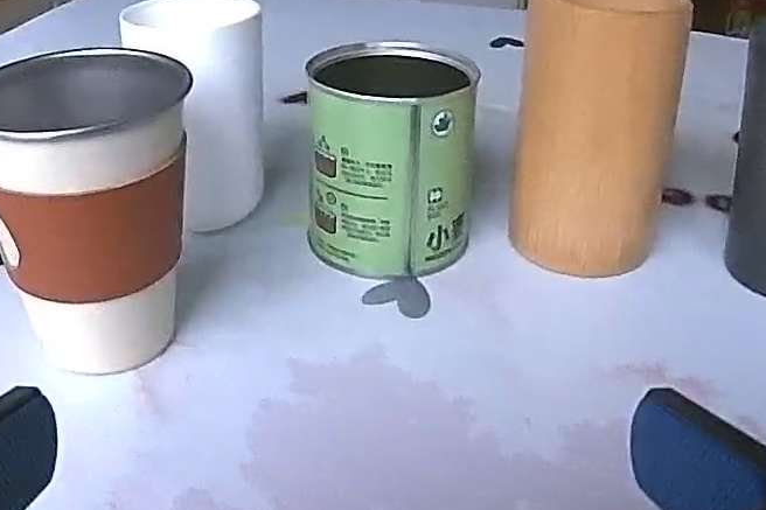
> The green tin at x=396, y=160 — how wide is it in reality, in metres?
Roughly 0.066 metres.
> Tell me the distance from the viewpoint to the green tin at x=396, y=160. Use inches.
Estimated at 13.4 inches.
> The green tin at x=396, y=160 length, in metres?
Probably 0.106 metres.
